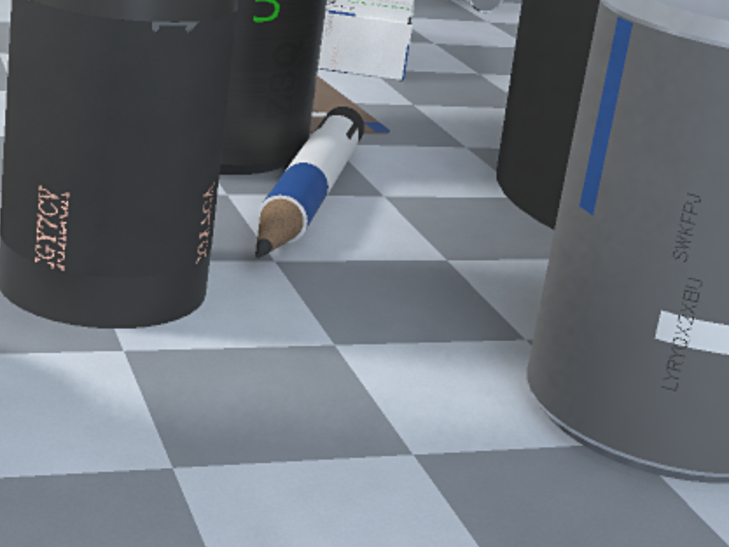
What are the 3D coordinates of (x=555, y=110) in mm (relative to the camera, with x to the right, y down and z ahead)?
(66, -56, 490)

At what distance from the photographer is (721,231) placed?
0.317 metres

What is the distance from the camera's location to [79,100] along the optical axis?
1.156ft

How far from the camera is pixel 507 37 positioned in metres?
0.786

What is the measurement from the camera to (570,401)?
0.349 meters

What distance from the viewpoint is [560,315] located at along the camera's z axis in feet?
1.150

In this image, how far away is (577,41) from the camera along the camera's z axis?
0.476 meters

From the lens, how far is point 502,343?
404 mm

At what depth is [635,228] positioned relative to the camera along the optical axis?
1.070 feet

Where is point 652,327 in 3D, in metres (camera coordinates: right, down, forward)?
(0.066, 0.012, 0.330)

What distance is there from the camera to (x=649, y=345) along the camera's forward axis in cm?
33.2
